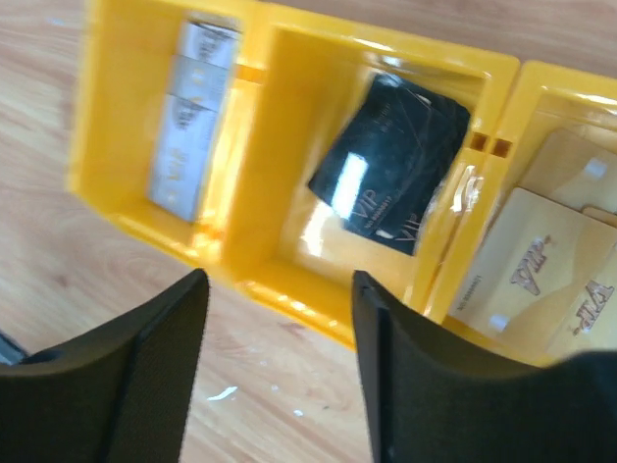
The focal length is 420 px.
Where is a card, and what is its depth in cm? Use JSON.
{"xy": [580, 176], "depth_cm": 22.0}
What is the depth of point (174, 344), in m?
0.106
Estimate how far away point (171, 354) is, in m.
0.104
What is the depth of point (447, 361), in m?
0.071
